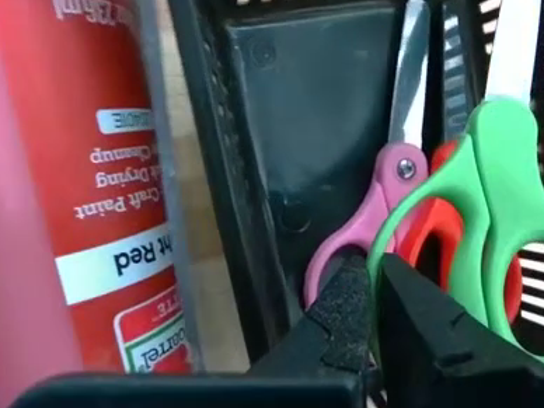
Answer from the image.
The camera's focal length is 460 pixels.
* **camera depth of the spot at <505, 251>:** 98 mm
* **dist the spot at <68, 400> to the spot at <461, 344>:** 49 mm
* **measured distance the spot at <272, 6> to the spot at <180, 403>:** 121 mm
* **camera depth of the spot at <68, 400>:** 37 mm
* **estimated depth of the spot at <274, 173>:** 140 mm
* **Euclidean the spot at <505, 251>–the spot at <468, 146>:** 26 mm
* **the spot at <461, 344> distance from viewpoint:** 62 mm
